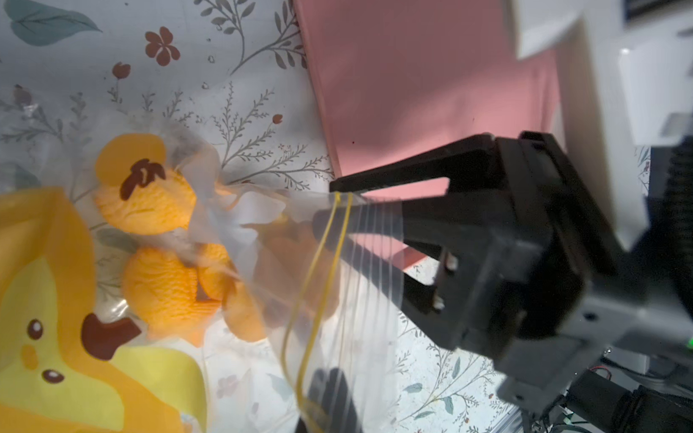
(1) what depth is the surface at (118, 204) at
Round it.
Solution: 13 cm
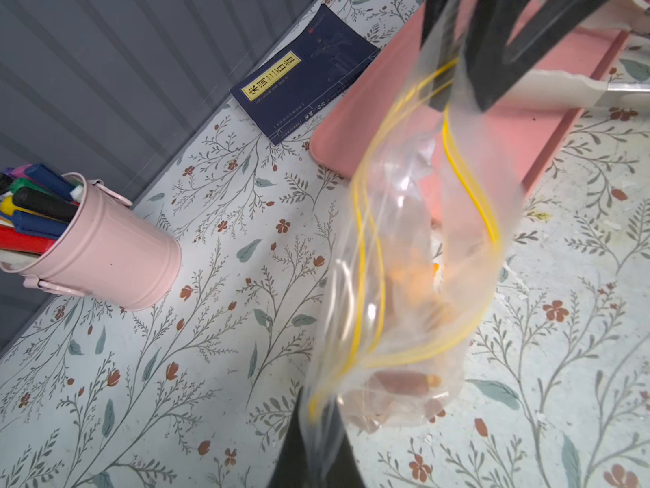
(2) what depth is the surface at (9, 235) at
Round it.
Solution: 18 cm
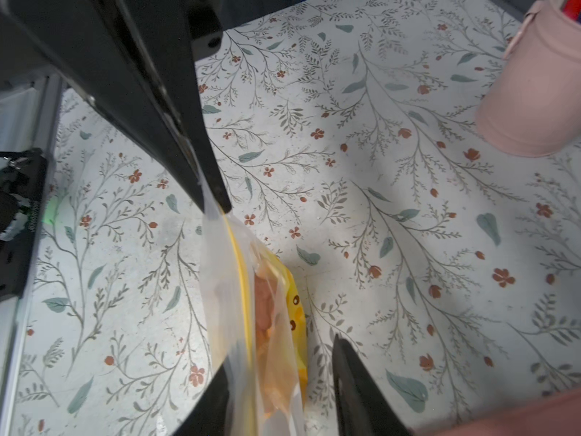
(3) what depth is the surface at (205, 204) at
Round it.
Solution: 10 cm
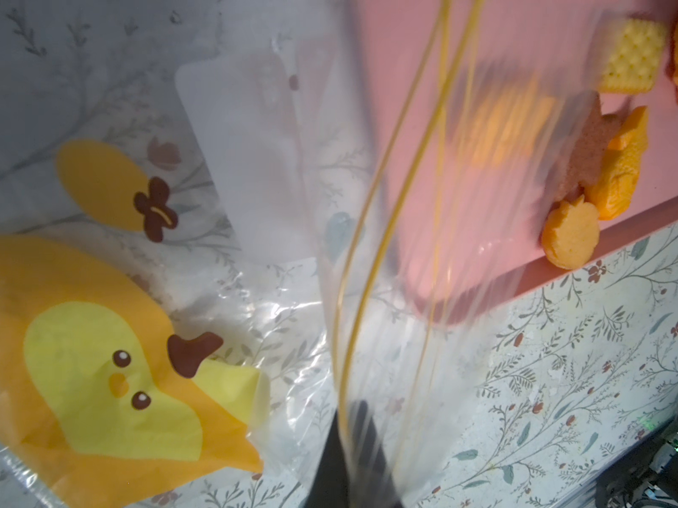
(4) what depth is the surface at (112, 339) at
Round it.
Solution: 12 cm
